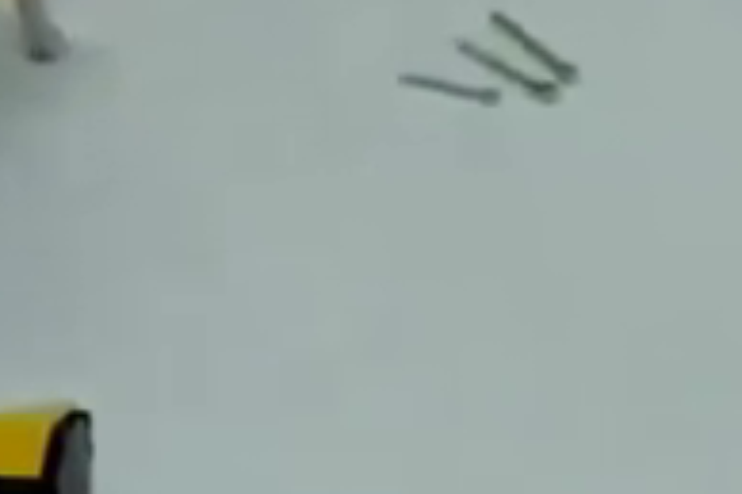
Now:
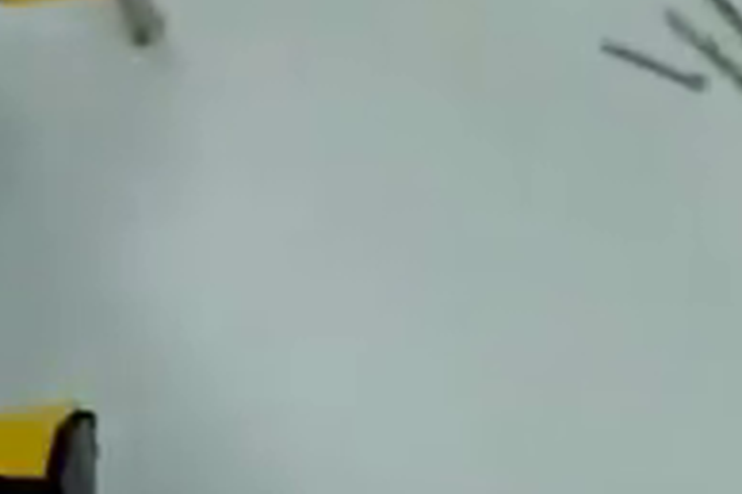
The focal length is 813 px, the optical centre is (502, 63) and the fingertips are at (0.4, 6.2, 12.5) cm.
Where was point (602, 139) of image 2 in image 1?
[414, 160]
